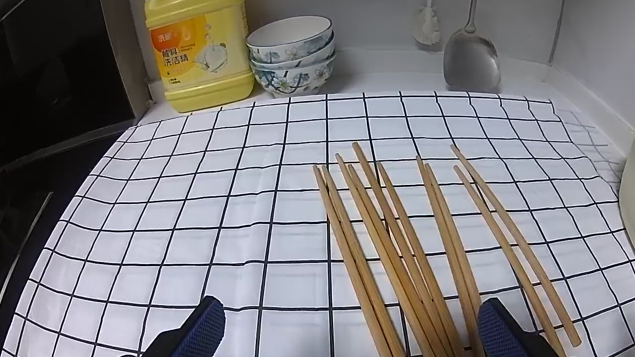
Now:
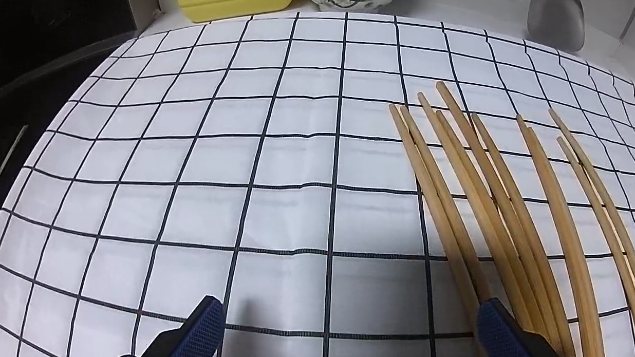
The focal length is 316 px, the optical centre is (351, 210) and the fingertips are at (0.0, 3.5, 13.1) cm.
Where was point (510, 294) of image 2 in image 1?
[392, 283]
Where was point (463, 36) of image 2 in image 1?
[380, 101]
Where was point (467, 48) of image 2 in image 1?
[382, 110]
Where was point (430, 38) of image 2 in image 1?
[352, 108]
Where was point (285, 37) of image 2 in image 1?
[245, 123]
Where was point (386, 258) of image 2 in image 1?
[302, 263]
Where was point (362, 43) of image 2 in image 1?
[300, 121]
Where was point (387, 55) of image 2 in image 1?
[318, 128]
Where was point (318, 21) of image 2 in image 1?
[269, 107]
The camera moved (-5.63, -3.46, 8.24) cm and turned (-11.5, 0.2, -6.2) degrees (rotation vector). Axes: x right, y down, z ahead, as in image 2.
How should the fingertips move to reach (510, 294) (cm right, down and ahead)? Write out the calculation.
In image 1: (392, 283)
Lens distortion: too large to triangulate
Estimated depth ≈ 14.1 cm
Right of the camera ≈ 8.0 cm
Down from the camera ≈ 4.2 cm
Offset = (right, down, depth) - fingertips = (8.0, 4.2, 14.1) - (0.0, 3.5, 13.1) = (8.0, 0.7, 1.0) cm
Between the fingers? no
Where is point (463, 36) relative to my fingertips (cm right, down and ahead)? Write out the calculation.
In image 1: (380, 101)
Lens distortion: too large to triangulate
Estimated depth ≈ 26.2 cm
Right of the camera ≈ 11.0 cm
Down from the camera ≈ -17.1 cm
Offset = (right, down, depth) - fingertips = (11.0, -17.1, 26.2) - (0.0, 3.5, 13.1) = (11.0, -20.6, 13.1) cm
Between the fingers? no
